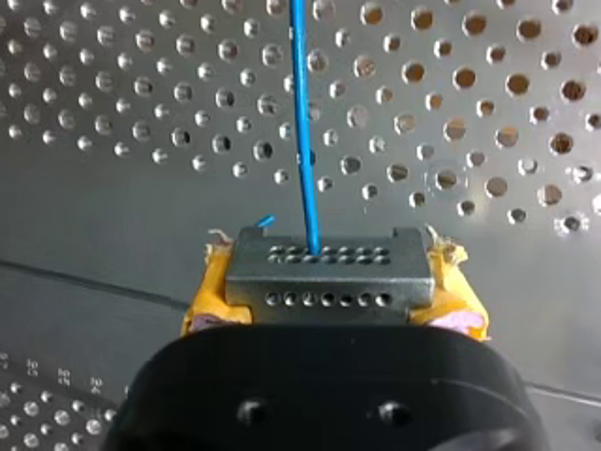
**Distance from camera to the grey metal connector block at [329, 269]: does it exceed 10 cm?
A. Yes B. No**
A. Yes

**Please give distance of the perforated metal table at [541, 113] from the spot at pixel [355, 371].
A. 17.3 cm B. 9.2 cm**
A. 17.3 cm

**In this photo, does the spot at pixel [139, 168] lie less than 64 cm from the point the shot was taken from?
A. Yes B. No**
A. Yes

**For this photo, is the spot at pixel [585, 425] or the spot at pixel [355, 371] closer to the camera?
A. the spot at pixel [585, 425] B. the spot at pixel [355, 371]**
B. the spot at pixel [355, 371]

